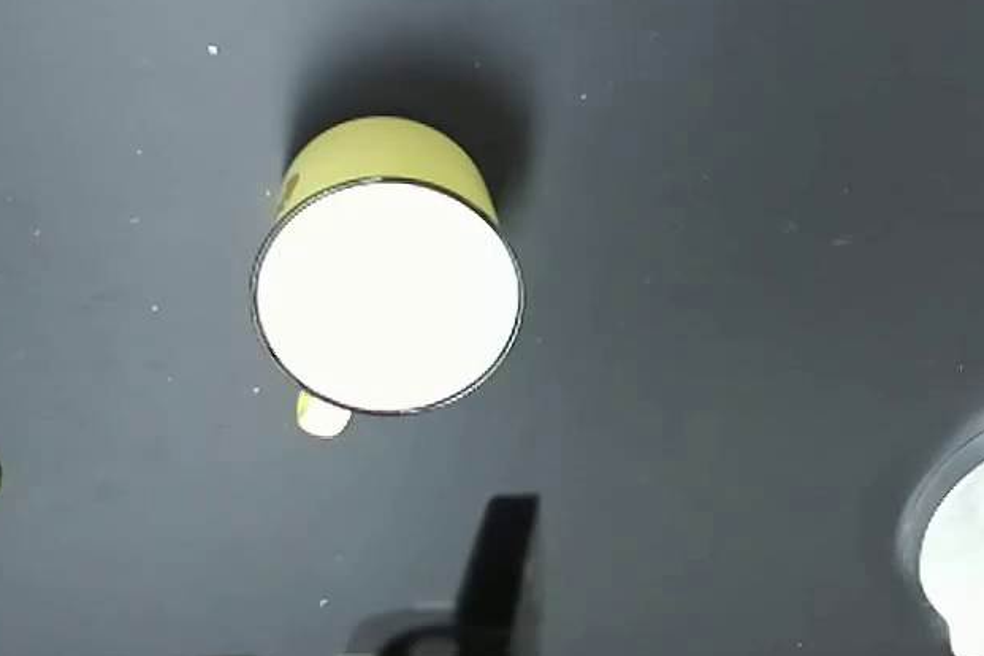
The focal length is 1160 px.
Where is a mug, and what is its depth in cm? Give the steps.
Pixel: (392, 152)
Edge pixels: (323, 134), (431, 408)
Size in the image = √((431 − 323)² + (408 − 134)²) = 295 px
Physical size ≈ 11.3 cm
Distance = focal length × physical size ÷ size in the image = 1160 × 11.3 ÷ 295 = 44.4 cm
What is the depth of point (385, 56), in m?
0.457
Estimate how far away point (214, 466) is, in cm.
54.0
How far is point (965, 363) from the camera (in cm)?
59.3
